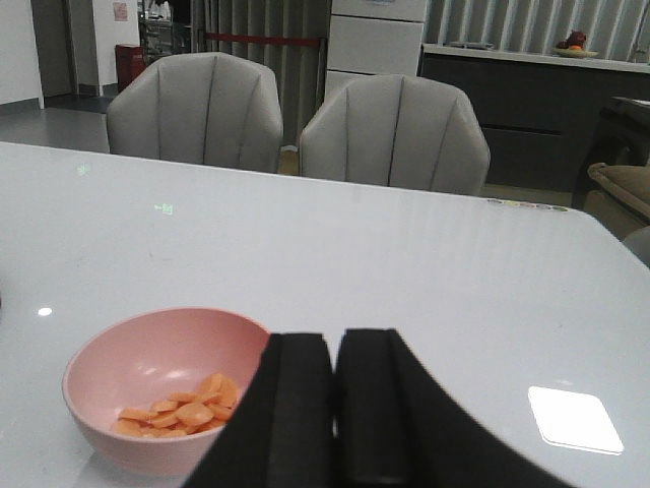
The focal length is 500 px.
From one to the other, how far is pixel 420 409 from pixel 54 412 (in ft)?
1.15

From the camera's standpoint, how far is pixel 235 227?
685mm

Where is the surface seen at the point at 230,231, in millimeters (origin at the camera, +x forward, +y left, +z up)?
(669, 123, 1)

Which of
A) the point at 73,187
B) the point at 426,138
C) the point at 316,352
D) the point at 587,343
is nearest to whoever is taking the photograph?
the point at 316,352

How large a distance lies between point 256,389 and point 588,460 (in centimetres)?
35.6

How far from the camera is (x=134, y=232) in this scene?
0.64m

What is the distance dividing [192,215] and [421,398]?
0.66m

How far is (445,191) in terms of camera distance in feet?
4.06

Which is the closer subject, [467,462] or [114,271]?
[467,462]

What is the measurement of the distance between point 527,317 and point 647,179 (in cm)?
108.7

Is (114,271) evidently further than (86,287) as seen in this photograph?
Yes

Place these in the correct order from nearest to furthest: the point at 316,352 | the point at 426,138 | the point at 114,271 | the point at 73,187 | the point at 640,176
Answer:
1. the point at 316,352
2. the point at 114,271
3. the point at 73,187
4. the point at 426,138
5. the point at 640,176

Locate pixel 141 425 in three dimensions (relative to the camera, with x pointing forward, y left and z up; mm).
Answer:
(338, 121, -129)

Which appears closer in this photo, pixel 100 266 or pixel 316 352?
pixel 316 352

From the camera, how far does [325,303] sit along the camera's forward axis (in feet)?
1.71

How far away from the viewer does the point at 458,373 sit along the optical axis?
0.43 m

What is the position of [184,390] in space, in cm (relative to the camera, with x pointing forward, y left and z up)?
(37.6, 10.3, -11.9)

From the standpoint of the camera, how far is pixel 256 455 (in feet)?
0.24

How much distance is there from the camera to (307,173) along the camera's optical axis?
4.100ft

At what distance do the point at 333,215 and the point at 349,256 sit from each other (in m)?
0.14

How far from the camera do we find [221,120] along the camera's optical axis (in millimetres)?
1375

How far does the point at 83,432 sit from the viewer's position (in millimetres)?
285

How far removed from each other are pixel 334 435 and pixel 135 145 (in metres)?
1.37
